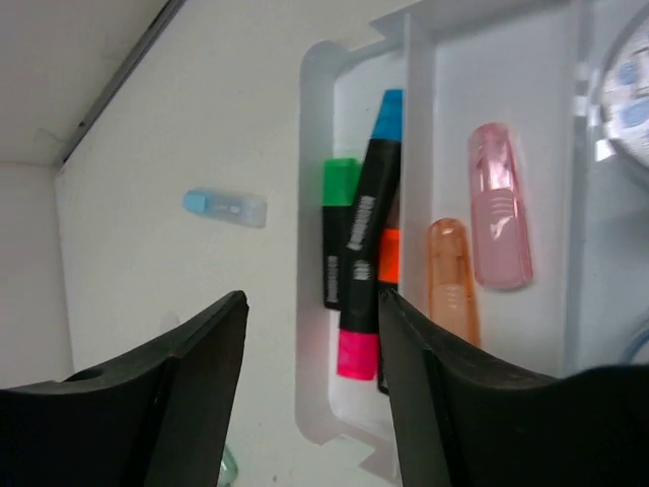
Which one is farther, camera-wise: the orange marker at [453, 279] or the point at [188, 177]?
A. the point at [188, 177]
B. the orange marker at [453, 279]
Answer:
A. the point at [188, 177]
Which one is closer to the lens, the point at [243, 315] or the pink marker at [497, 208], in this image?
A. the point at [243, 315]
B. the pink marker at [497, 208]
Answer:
A. the point at [243, 315]
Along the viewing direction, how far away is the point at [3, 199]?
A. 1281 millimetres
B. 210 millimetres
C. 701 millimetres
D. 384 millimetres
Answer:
C. 701 millimetres
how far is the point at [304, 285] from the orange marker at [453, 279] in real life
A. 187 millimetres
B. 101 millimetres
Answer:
B. 101 millimetres
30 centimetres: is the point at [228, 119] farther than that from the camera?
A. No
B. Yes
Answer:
B. Yes
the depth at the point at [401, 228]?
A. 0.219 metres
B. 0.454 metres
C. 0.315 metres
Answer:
A. 0.219 metres
